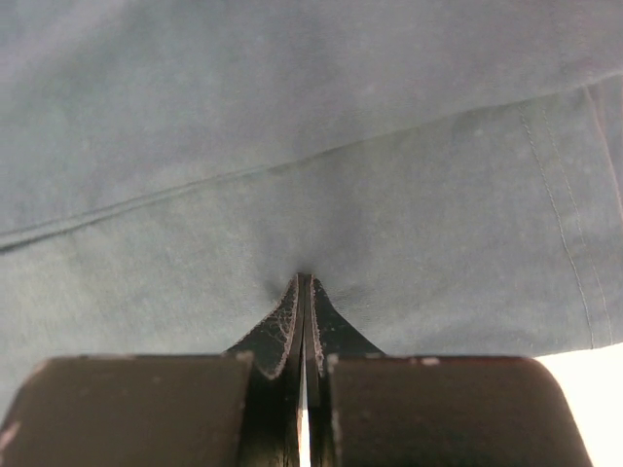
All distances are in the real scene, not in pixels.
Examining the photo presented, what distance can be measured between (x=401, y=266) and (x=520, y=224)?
4.6cm

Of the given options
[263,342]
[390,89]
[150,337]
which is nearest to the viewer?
[263,342]

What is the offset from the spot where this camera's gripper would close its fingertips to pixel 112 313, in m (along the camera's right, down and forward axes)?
(-0.077, 0.011, 0.002)

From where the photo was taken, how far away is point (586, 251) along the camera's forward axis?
0.14m

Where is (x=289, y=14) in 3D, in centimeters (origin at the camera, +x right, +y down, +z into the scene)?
(-0.7, -7.5, 12.8)

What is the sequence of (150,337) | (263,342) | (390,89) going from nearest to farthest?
1. (263,342)
2. (390,89)
3. (150,337)

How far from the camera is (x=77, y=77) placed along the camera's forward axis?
0.438ft

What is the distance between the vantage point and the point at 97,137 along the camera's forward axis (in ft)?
0.45

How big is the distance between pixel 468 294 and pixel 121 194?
0.13 m

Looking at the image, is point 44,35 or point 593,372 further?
point 593,372

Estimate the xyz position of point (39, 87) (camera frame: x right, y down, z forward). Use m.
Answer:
(-0.097, -0.053, 0.134)

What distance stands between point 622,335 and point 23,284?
0.768ft

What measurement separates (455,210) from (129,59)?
5.02 inches

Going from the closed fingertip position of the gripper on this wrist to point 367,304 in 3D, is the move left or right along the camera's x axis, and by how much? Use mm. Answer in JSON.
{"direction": "right", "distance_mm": 23}

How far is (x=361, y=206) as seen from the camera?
0.456ft

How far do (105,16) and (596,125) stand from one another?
0.567 feet

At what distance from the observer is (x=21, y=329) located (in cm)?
15.5

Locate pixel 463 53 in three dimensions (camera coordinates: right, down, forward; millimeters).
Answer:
(51, -60, 125)

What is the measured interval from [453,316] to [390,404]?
0.397 feet

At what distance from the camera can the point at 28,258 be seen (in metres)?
0.15

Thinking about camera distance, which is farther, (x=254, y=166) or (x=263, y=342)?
(x=254, y=166)

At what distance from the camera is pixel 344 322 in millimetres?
99

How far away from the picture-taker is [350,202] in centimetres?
13.9

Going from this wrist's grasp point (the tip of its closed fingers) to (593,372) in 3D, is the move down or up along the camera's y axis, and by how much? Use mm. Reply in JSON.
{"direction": "down", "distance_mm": 37}

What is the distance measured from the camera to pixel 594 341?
14.4cm

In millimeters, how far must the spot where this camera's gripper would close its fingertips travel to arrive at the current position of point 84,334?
92
